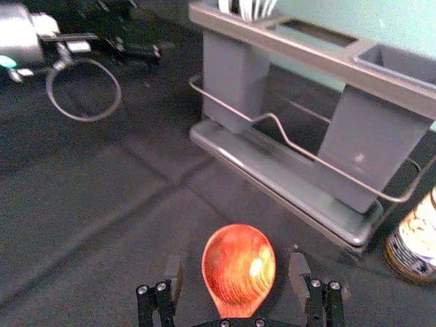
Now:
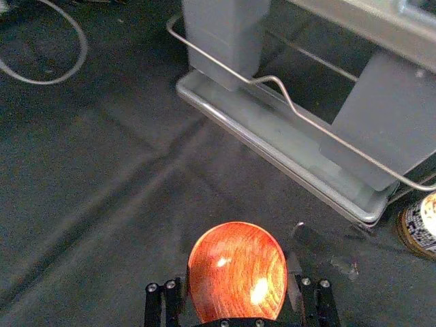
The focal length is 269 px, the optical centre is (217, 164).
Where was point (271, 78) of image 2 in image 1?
[269, 114]
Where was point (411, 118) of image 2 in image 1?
[375, 139]
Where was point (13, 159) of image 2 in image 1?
[41, 178]
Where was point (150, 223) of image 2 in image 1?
[158, 239]
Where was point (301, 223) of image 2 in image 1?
[296, 246]
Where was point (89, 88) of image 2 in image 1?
[116, 129]
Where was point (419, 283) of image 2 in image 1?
[410, 308]
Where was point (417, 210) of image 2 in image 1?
[397, 231]
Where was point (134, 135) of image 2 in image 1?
[150, 167]
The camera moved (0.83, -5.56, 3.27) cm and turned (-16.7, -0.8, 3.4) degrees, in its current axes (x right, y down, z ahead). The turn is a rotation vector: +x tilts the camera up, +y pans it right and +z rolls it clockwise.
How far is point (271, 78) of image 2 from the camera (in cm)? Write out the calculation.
In image 1: (269, 114)
Lens distortion: small
Without the rotation = (269, 114) rotated by (16.7, 0.8, -3.4) degrees = (273, 22)
Disparity in y = 22 - 78 = -56 px
Pixels from centre = 22 - 164 = -142 px
Depth = (focal length × move down - pixels from centre × move ahead) / disparity = (269 × (-5.56) - (-142) × 3.27) / (-56) = (-1495.64 - (-464.34)) / (-56) = -1031.3 / (-56) = 18.4 cm
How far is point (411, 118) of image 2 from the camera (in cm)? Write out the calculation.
In image 1: (375, 139)
Lens distortion: small
Without the rotation = (375, 139) rotated by (16.7, 0.8, -3.4) degrees = (389, 44)
Disparity in y = 44 - 118 = -74 px
Pixels from centre = 44 - 164 = -120 px
Depth = (focal length × move down - pixels from centre × move ahead) / disparity = (269 × (-5.56) - (-120) × 3.27) / (-74) = (-1495.64 - (-392.4)) / (-74) = -1103.24 / (-74) = 14.9 cm
